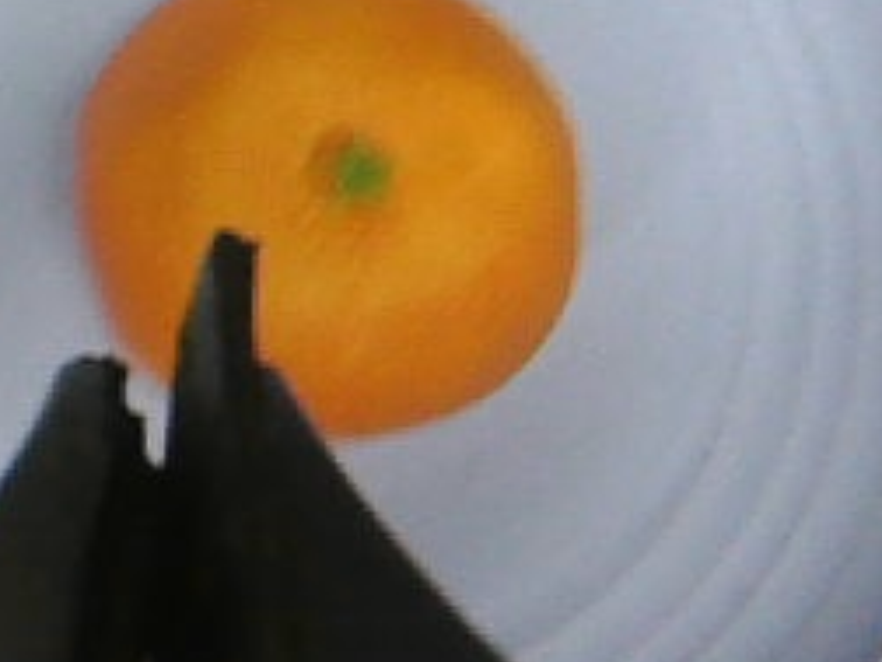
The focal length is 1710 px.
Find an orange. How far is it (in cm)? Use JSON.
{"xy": [320, 103], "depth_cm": 22.6}
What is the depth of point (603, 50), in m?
0.286
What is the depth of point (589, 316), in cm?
27.6
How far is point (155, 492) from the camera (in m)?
0.123
